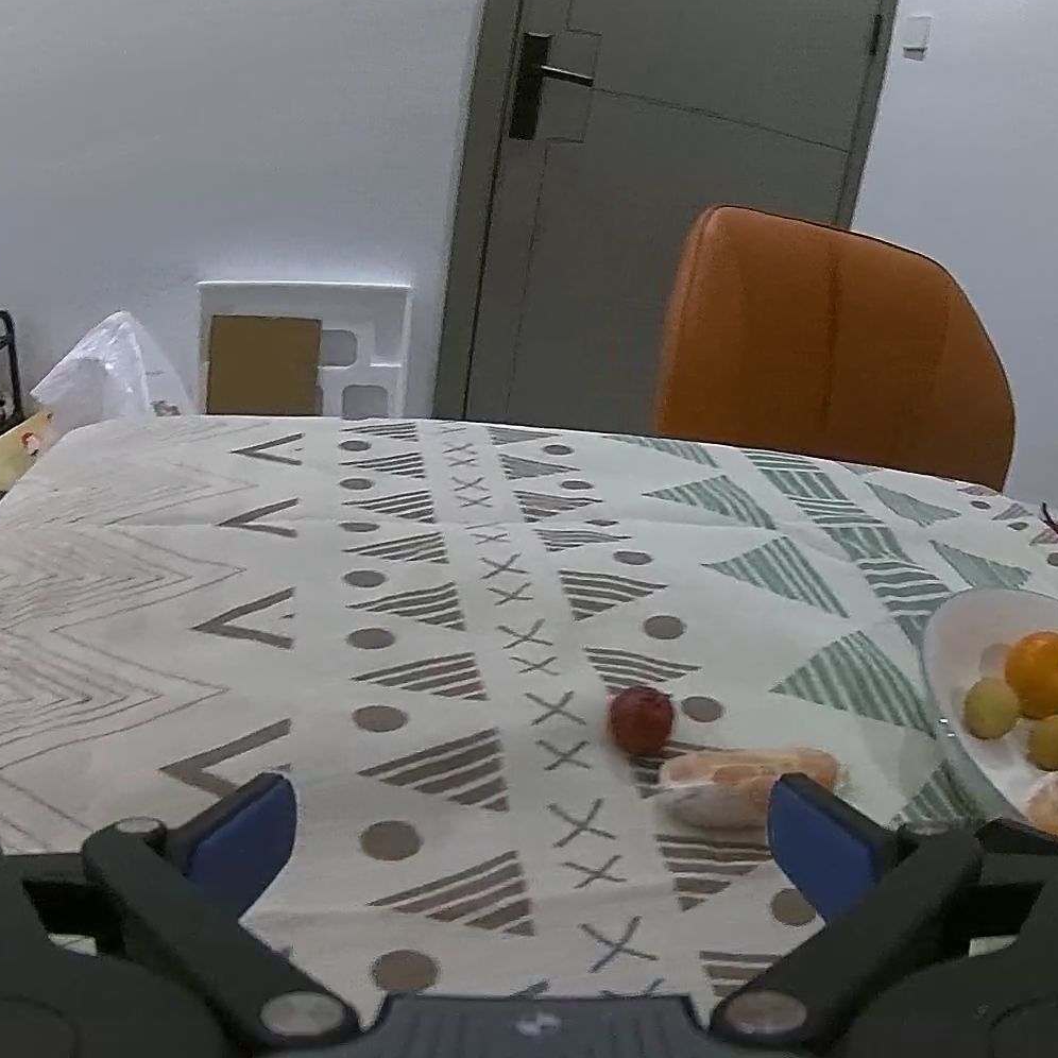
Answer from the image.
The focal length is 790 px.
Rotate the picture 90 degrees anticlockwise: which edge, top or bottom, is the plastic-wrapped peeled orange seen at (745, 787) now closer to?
Top.
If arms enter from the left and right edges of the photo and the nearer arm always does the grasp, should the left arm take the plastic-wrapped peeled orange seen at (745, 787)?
No.
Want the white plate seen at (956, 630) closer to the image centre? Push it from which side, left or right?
Right.
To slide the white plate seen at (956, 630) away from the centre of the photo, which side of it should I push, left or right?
Left.
